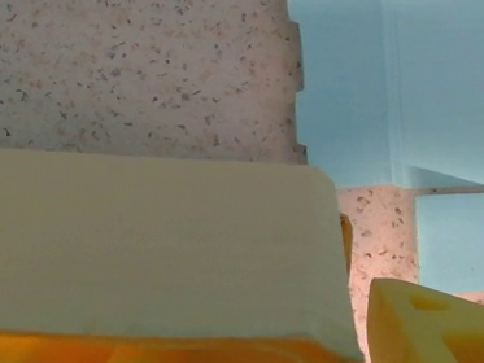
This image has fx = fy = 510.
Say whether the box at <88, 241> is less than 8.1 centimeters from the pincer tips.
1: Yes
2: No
1
